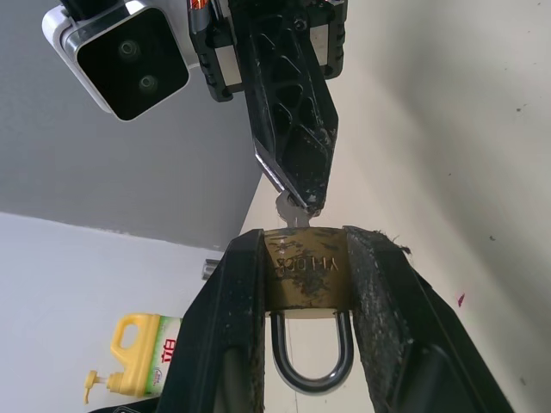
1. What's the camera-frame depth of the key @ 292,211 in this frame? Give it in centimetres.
10.7 cm
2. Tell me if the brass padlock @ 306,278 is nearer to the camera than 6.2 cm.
nope
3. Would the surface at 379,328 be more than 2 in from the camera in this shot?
yep
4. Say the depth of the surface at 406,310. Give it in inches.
2.4 in
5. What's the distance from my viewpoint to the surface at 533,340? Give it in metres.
0.127 m
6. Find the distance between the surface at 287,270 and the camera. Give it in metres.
0.088 m
